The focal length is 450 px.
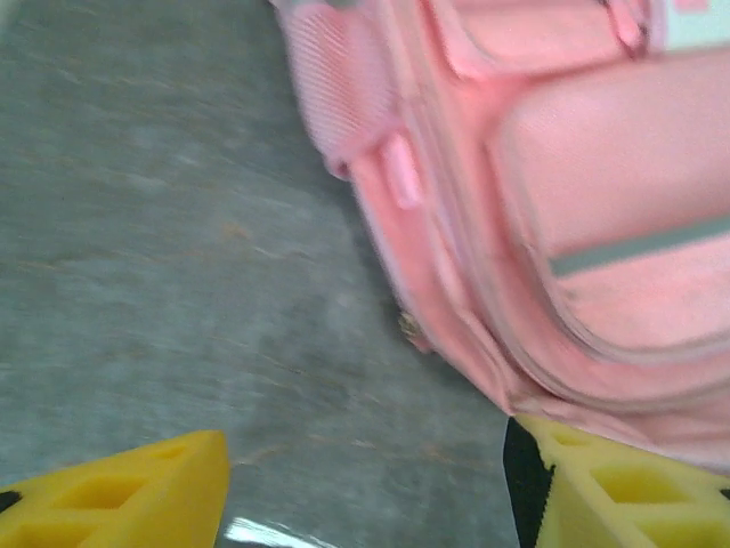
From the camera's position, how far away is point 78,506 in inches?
2.64

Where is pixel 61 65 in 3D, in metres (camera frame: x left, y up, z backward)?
(0.181, 0.127, -0.270)

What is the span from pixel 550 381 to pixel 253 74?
0.249 meters

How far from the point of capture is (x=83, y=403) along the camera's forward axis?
0.253 metres

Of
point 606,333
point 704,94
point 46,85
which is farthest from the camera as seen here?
point 46,85

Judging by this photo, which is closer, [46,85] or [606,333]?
[606,333]

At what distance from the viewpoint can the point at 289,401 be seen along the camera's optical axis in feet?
0.874

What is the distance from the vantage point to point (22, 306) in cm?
25.4

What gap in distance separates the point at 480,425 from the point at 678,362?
113 mm

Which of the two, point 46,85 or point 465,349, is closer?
point 465,349

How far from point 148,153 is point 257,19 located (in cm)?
11.1

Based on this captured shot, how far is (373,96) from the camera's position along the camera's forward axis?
0.740ft

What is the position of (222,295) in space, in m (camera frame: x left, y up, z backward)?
(0.081, -0.012, -0.267)

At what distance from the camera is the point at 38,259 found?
0.844 feet

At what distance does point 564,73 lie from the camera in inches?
9.14

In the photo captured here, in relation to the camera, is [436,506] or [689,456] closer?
[689,456]

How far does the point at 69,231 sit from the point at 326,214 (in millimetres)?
152

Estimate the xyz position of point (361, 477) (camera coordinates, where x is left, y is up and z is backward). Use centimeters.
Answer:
(-0.1, -12.1, -26.7)

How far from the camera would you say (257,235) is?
10.75 inches

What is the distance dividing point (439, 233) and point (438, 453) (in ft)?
0.460

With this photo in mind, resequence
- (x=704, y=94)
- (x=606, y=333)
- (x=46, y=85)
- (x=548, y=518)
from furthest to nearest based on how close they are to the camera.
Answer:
(x=46, y=85)
(x=704, y=94)
(x=606, y=333)
(x=548, y=518)

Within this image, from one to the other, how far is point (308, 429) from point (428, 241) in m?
0.132

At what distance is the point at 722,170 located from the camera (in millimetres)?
233
